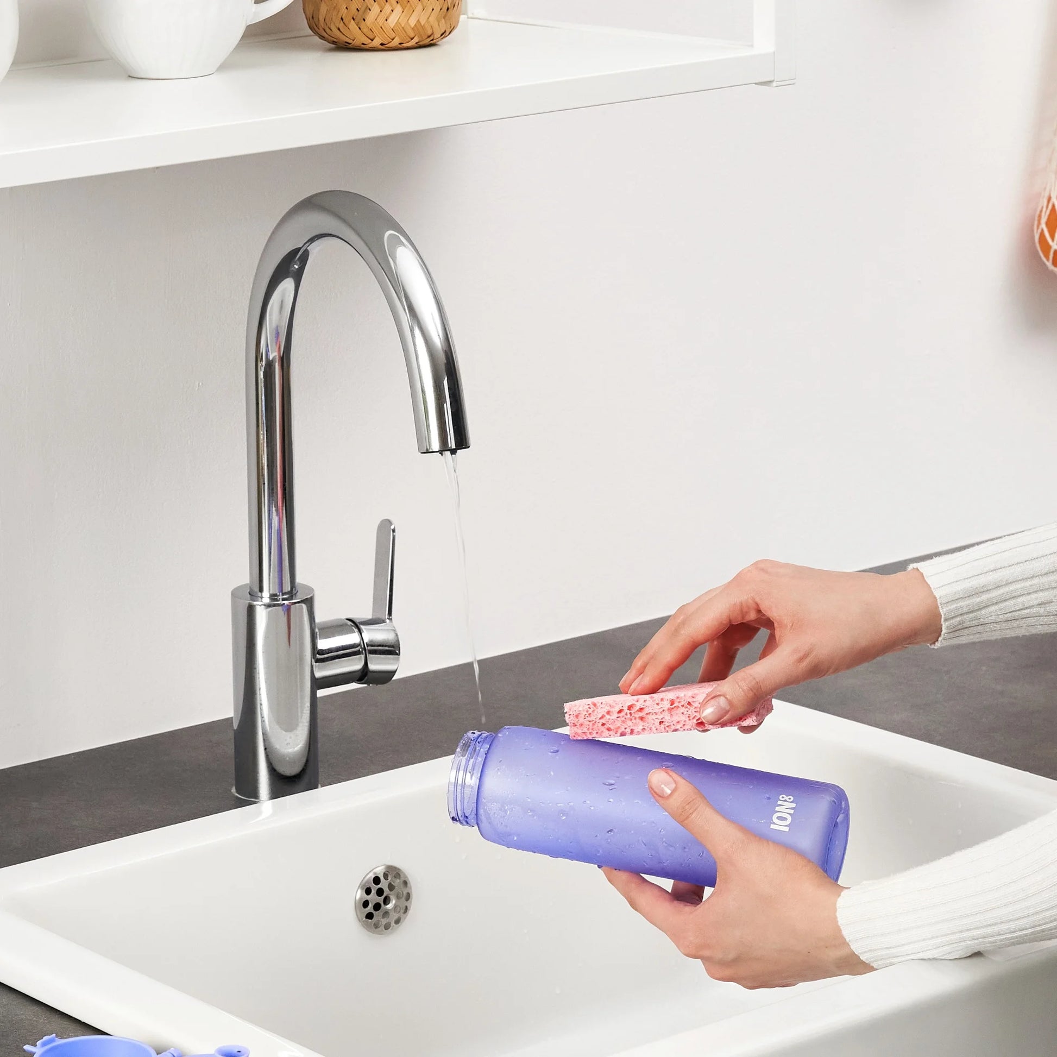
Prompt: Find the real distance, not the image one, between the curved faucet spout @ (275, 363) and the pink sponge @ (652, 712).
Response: 0.27 m

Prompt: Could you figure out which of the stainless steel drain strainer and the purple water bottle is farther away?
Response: the stainless steel drain strainer

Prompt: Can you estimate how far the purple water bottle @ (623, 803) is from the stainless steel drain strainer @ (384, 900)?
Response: 0.23 m

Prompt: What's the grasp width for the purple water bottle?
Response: 0.05 m

